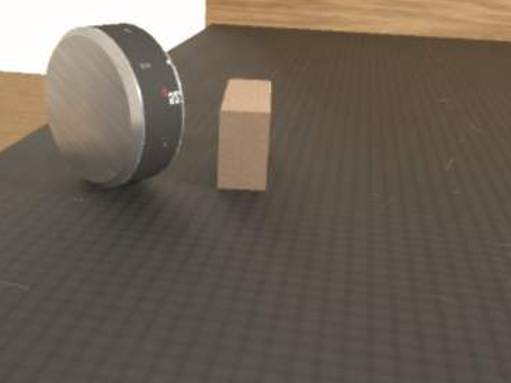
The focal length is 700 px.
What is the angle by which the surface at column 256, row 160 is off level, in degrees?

Approx. 90 deg.

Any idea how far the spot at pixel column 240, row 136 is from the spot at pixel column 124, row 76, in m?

Approx. 0.072m.

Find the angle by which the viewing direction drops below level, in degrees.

Approx. 21 deg.

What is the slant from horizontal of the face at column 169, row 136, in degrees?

Approx. 78 deg.

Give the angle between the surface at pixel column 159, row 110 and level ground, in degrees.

Approx. 81 deg.

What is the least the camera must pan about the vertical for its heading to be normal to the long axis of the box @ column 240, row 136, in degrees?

Approx. 89 deg.

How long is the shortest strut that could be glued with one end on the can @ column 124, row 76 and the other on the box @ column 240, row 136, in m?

Approx. 0.019m.

